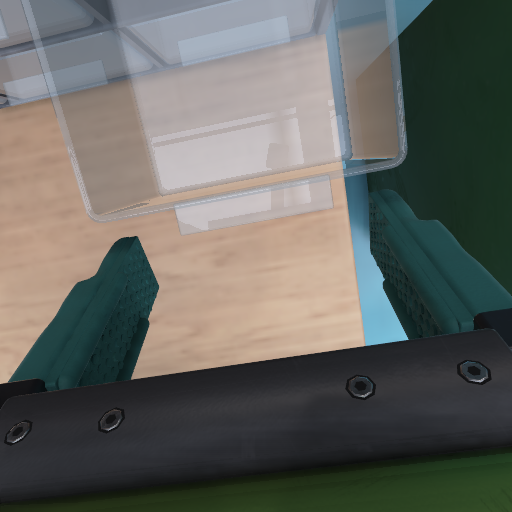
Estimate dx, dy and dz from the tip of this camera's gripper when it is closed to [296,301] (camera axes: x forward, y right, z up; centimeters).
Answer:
(19.3, 3.9, -4.9)

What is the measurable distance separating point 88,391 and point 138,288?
0.248 ft

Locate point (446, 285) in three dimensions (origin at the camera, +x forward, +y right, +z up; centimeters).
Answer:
(8.9, 4.7, -0.7)

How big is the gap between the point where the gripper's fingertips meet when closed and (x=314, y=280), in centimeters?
19.7

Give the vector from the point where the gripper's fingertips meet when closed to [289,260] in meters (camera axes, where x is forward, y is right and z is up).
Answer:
(0.183, 0.031, -0.010)

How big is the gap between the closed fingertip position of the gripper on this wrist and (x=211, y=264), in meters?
0.193

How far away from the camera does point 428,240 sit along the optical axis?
0.105 m

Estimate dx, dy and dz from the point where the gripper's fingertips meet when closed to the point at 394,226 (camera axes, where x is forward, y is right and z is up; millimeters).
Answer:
(-37, 45, 4)

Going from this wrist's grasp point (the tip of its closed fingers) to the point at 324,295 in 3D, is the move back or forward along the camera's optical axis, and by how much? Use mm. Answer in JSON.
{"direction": "forward", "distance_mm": 190}

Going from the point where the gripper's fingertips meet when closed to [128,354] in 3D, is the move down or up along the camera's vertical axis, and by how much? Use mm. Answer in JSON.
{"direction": "down", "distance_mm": 39}

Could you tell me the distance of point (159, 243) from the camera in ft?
1.113

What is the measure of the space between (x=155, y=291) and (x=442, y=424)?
130 mm

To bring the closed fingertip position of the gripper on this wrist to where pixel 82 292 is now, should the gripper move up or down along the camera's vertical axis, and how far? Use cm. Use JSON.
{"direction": "down", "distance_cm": 1.8}

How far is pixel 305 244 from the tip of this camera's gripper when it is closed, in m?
0.184

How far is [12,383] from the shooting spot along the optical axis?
8.8 centimetres

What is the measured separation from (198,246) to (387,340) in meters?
0.843

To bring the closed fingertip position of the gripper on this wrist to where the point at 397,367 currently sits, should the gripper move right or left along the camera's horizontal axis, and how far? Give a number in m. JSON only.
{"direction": "right", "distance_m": 0.024}

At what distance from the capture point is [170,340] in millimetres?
365

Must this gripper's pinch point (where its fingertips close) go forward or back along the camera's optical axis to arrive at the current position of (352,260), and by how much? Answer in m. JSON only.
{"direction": "forward", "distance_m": 0.180}

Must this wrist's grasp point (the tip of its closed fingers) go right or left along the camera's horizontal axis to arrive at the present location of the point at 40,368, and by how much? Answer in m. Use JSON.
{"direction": "left", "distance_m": 0.055}
